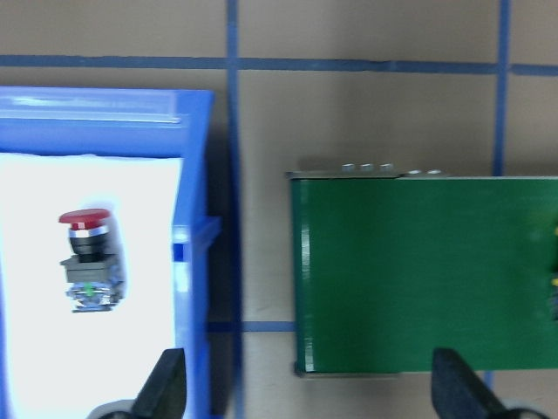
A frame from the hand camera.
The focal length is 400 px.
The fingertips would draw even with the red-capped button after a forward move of 145 mm.
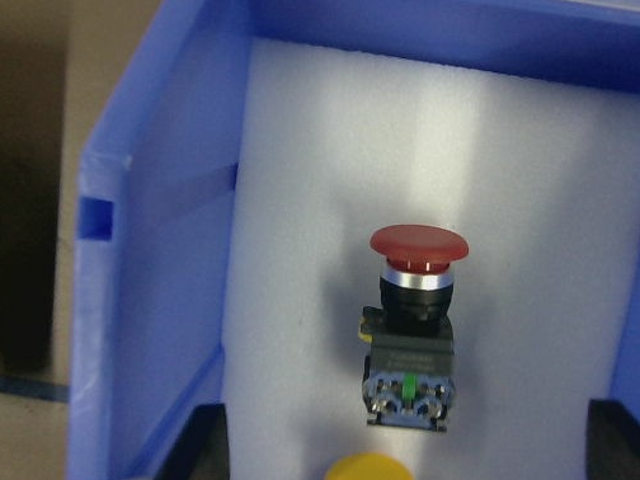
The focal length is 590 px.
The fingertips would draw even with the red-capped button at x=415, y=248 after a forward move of 65 mm.
